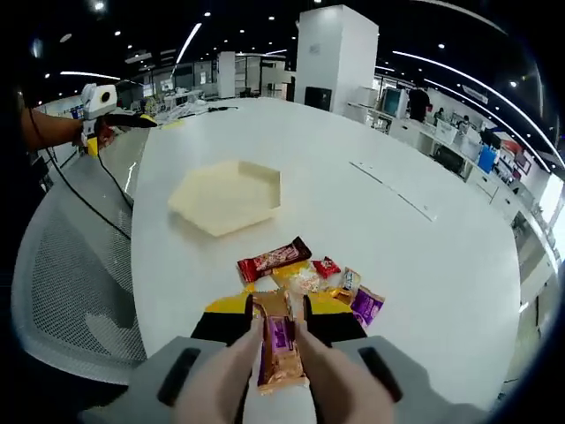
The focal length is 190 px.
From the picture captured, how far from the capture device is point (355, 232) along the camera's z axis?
0.982 ft

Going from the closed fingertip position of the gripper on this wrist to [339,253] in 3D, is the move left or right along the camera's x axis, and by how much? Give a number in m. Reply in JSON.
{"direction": "right", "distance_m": 0.078}

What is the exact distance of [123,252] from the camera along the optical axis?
10.03 inches

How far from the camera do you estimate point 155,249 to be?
0.248m

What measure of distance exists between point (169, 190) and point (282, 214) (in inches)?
10.48

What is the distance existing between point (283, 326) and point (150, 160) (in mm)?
631

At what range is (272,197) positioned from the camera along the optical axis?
34.3cm

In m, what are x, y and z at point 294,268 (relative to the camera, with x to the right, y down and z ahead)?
(0.019, 0.070, 0.230)

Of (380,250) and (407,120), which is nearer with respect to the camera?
(380,250)

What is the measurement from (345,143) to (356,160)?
155 millimetres

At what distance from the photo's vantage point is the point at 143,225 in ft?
0.928

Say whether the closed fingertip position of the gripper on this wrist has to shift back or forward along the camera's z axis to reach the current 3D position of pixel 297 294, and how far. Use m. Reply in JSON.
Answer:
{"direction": "forward", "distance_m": 0.076}

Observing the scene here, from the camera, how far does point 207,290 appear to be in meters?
0.211

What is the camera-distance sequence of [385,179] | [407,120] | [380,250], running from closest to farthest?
[380,250]
[385,179]
[407,120]

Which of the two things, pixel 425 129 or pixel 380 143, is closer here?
pixel 380 143

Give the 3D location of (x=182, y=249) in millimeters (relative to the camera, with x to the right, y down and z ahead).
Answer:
(-149, 55, 255)

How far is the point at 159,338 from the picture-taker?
0.149m

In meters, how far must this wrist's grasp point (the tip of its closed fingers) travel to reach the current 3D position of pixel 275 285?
0.102

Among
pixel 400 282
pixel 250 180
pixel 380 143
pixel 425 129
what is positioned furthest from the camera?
pixel 425 129

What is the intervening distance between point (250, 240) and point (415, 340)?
0.935 feet

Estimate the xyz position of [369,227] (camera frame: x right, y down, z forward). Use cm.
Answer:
(16.3, 2.5, 31.1)

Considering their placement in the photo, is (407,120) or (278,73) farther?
(278,73)

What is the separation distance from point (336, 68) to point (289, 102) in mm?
1605

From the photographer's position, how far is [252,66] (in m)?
4.838

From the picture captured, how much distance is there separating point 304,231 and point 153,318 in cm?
25.9

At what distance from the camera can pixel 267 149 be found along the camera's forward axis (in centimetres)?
54.2

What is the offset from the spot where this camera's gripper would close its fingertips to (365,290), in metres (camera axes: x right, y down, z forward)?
(0.101, 0.045, 0.083)
